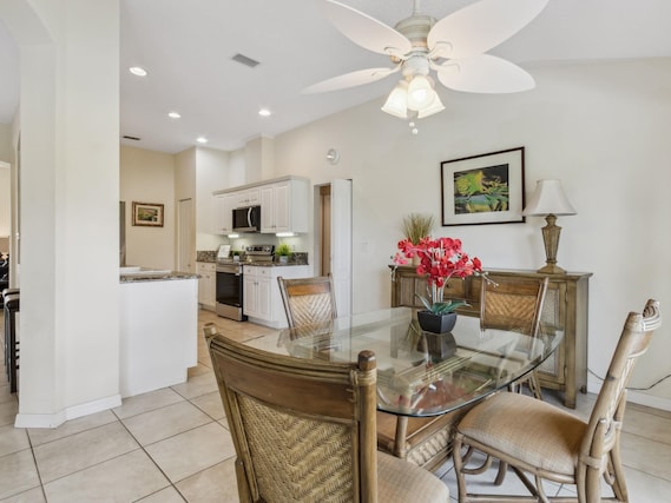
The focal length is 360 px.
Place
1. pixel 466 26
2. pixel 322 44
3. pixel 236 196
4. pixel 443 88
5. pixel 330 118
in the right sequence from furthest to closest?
pixel 236 196
pixel 330 118
pixel 443 88
pixel 322 44
pixel 466 26

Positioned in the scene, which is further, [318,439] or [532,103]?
[532,103]

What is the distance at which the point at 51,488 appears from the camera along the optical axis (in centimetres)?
171

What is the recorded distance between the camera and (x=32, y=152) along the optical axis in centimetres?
225

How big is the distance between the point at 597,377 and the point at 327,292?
7.56ft

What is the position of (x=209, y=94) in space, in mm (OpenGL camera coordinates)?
(-1517, 1884, -4252)

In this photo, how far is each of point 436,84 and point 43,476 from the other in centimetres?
434

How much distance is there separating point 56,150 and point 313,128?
3.44m

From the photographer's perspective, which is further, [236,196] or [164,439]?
[236,196]

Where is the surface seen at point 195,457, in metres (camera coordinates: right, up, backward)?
(-0.79, -1.16, -1.99)

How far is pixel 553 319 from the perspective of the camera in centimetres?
267

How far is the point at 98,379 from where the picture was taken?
2.49m

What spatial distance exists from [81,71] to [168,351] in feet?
7.14

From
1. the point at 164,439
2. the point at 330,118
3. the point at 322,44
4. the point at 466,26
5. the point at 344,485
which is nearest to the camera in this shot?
the point at 344,485

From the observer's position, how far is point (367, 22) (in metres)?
1.48

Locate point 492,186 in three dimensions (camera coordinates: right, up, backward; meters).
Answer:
(1.48, 0.61, -3.38)

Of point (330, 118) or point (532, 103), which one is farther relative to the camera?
point (330, 118)

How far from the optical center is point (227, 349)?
835mm

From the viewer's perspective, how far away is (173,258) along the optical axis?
7.23m

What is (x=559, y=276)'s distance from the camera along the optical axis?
265cm

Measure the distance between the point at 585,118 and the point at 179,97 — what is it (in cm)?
426

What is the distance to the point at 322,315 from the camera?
8.38 feet

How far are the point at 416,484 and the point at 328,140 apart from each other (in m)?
4.50
